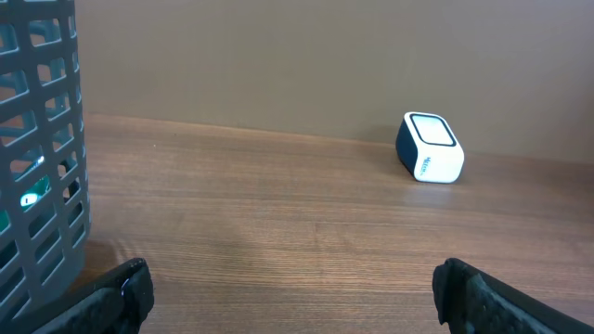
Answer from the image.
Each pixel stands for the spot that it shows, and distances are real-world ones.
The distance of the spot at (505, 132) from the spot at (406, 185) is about 0.341 meters.
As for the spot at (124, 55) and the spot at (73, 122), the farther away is the spot at (124, 55).
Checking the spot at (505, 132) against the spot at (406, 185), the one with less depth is the spot at (406, 185).
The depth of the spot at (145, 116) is 0.600 meters.
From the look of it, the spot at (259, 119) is 0.619 meters from the camera.
